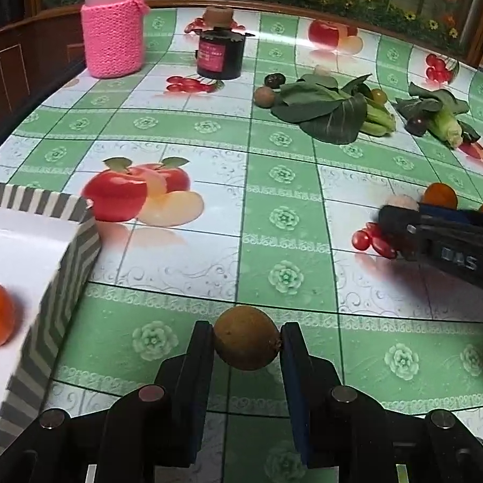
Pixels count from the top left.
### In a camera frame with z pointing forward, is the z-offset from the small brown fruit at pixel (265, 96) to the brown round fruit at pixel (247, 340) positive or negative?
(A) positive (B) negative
B

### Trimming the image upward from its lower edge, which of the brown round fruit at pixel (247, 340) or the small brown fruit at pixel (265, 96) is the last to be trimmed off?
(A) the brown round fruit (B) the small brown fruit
B

